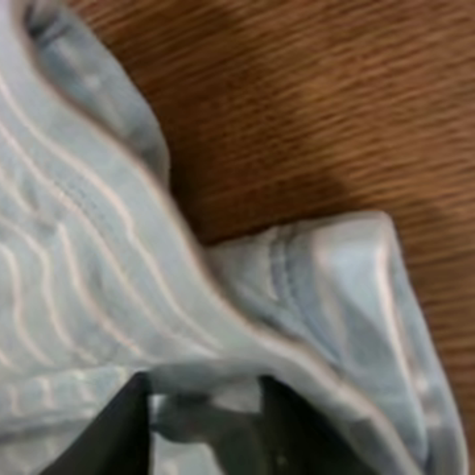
Could you work out the full three-part move from my fingertips to the striped fabric located at (x=13, y=281)? Measure in inches.
=> Move the gripper 1.9 inches to the left, 0.7 inches up and 0.7 inches forward.
